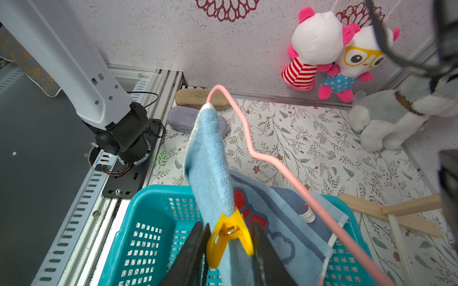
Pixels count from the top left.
Operator: To get the yellow plastic clothespin over to the teal basket @ (163, 213), would it have to go right or left in the image?
Robot: left
Operator: The teal basket @ (163, 213) is fixed. To meet it, should the yellow plastic clothespin go farther from the camera or closer to the camera? Reply with one of those two words.
Robot: farther
